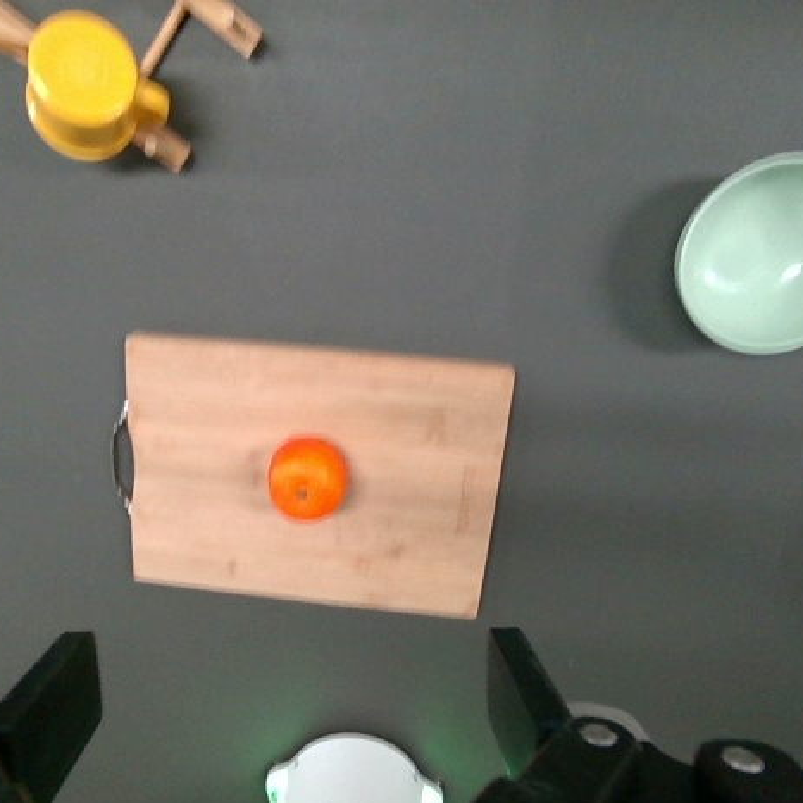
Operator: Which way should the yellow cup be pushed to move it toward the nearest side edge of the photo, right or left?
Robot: Left.
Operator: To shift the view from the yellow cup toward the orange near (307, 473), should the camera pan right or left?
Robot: Right.
